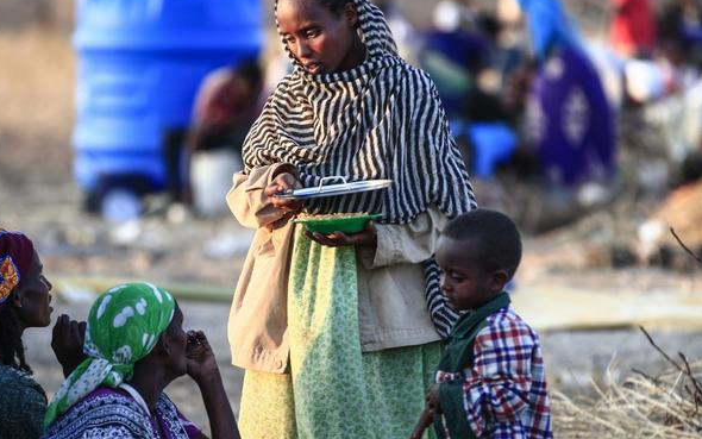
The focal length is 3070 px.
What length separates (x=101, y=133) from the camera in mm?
26406

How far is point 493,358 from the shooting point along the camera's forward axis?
6.65m

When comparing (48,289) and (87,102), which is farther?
(87,102)

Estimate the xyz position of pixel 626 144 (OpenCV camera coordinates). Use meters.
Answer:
(2.32, -0.63, 25.79)

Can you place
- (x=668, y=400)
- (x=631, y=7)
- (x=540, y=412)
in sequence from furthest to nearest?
(x=631, y=7)
(x=668, y=400)
(x=540, y=412)

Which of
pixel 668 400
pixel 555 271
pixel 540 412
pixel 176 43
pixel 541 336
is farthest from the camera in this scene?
pixel 176 43

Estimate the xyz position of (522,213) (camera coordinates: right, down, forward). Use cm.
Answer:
(133, -5, 2367)

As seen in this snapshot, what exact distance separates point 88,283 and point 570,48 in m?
7.67

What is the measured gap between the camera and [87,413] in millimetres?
6794

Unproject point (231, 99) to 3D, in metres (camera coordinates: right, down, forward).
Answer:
(-0.95, -0.96, 24.45)

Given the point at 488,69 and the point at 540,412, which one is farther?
the point at 488,69

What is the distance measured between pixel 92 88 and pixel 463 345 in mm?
20066

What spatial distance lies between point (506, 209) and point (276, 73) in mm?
3085

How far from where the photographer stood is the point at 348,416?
25.5 feet

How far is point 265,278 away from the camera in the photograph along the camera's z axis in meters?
8.10

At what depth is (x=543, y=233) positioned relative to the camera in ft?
77.4

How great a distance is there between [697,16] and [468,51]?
650cm

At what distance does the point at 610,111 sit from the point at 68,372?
16843mm

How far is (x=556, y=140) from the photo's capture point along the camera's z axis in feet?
77.7

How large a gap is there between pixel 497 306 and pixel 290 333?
129cm

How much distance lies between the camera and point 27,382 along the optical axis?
7.40 m

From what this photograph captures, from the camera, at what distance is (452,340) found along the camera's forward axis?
6950 millimetres

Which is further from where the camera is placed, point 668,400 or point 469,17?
point 469,17
